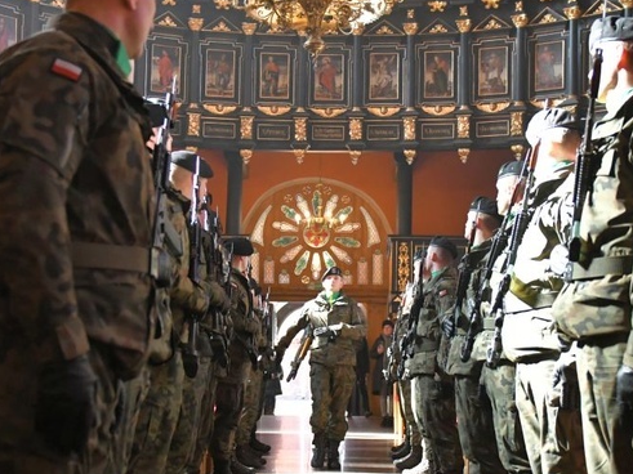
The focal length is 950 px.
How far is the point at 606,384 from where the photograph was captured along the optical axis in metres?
2.81

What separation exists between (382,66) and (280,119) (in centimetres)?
183

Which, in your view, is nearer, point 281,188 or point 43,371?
point 43,371

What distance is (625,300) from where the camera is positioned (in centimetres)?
282

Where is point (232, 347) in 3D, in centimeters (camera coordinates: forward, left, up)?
(745, 66, -86)

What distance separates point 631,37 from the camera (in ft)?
10.2

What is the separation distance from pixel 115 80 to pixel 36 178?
386mm

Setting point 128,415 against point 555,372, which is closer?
point 128,415

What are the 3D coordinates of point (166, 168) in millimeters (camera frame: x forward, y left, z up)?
(3514, 550, 253)

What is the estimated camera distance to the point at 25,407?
2.01 metres

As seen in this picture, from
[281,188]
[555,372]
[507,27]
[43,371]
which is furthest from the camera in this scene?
[281,188]

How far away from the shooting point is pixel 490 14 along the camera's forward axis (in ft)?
48.1

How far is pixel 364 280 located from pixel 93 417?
16.0 metres

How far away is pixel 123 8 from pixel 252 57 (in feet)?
42.8

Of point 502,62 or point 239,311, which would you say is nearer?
point 239,311

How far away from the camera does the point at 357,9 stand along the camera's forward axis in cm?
1001

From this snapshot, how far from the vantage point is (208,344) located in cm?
503

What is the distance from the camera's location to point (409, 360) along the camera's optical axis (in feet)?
25.2

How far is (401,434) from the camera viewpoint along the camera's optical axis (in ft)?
37.0

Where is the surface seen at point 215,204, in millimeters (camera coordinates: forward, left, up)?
(17174, 1810, 591)

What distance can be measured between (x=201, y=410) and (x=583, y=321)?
2.97 meters

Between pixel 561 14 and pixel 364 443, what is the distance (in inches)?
273

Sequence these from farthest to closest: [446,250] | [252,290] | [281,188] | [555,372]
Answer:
[281,188]
[252,290]
[446,250]
[555,372]
